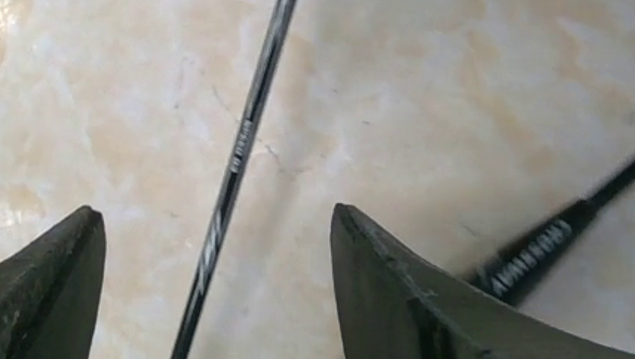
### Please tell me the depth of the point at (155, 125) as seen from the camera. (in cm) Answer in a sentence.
The camera sees the point at (155, 125) at a depth of 28.4 centimetres.

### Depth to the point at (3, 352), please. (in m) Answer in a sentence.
Seen from the camera, the point at (3, 352) lies at a depth of 0.079 metres.

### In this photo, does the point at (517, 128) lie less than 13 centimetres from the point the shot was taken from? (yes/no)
No

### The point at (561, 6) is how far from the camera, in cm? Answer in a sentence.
From the viewpoint of this photo, the point at (561, 6) is 24.5 centimetres away.

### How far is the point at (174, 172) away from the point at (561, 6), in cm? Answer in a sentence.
Measured in 3D, the distance from the point at (174, 172) to the point at (561, 6) is 16.9 centimetres.

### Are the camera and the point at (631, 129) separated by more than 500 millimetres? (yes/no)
No

